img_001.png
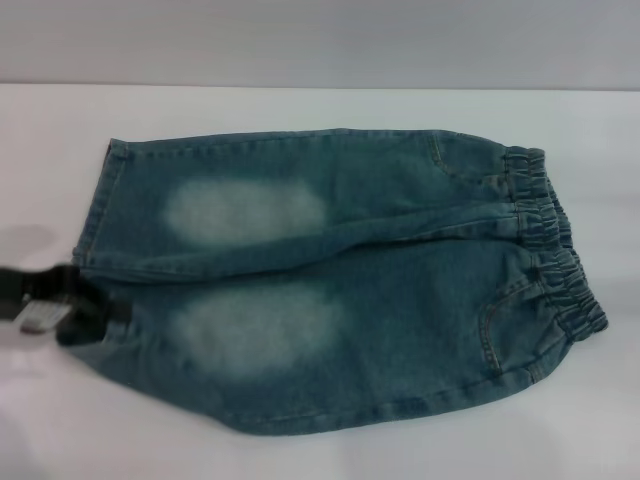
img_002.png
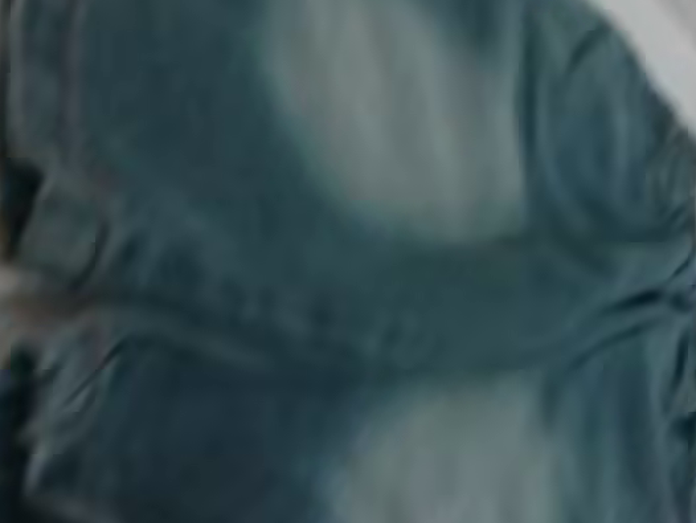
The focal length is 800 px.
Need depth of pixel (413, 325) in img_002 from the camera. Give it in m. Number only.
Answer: 0.251
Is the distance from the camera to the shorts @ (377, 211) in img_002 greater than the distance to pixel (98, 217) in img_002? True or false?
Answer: True
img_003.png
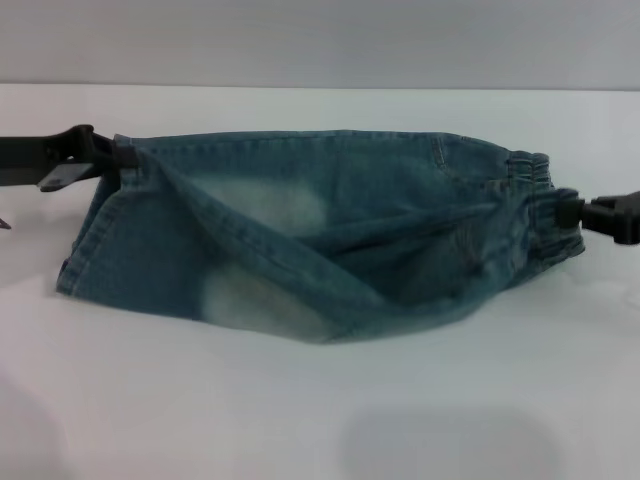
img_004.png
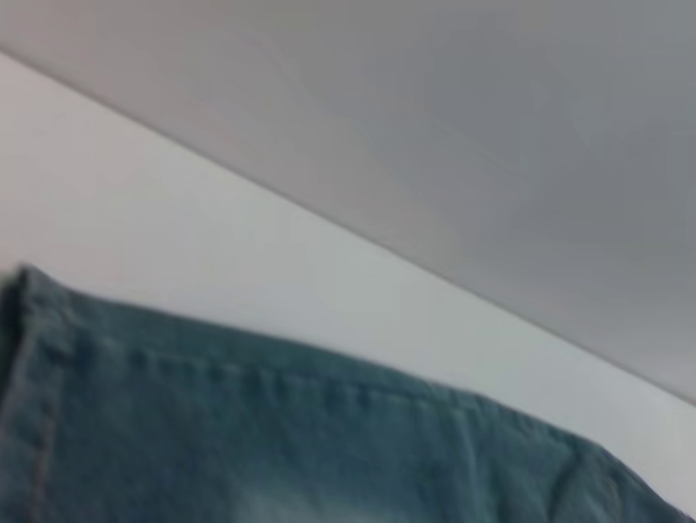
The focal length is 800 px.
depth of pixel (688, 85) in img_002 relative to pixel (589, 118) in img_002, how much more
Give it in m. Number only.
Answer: 0.205
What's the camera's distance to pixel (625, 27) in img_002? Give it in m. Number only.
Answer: 0.543
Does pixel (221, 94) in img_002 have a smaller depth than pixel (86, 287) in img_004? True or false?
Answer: True
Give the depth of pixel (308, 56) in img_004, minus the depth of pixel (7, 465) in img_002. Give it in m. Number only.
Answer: 0.171
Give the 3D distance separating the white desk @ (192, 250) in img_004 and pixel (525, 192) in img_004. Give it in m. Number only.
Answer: 0.181
